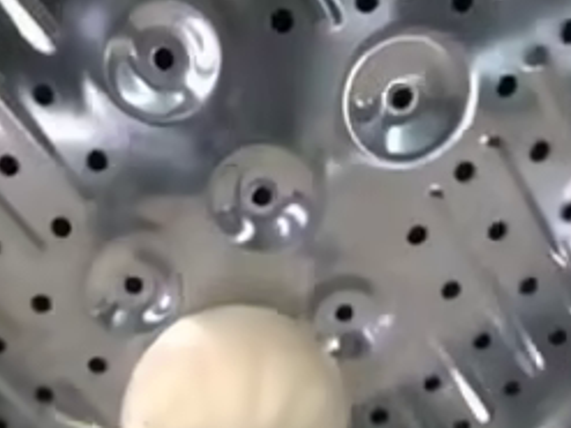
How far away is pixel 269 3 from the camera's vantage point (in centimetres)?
22.7

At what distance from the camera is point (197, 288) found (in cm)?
25.4

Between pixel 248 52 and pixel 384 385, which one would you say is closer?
pixel 248 52

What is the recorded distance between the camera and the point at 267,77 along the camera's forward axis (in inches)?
9.21

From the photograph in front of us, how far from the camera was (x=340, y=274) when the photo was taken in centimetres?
25.9

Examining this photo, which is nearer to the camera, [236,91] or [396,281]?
[236,91]

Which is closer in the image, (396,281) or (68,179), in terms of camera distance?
(68,179)

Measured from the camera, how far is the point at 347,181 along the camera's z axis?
0.815ft

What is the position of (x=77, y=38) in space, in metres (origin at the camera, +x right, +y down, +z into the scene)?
(-0.060, -0.050, 0.222)

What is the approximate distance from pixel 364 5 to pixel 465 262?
0.09 meters

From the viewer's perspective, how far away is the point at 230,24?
227mm

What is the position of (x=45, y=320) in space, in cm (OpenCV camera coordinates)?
(-8.1, 3.6, 25.1)

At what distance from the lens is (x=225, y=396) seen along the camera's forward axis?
231 millimetres

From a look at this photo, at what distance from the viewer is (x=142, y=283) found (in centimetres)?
25.1

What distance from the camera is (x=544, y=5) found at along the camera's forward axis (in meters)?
0.24

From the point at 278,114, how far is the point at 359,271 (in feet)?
0.20

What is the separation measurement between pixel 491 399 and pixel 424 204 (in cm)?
8.0

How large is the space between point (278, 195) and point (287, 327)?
0.04m

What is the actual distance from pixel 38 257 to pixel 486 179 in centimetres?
14.6

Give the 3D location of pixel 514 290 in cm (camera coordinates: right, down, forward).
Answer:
(7.7, 2.7, 26.8)

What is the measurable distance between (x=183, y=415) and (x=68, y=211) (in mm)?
74
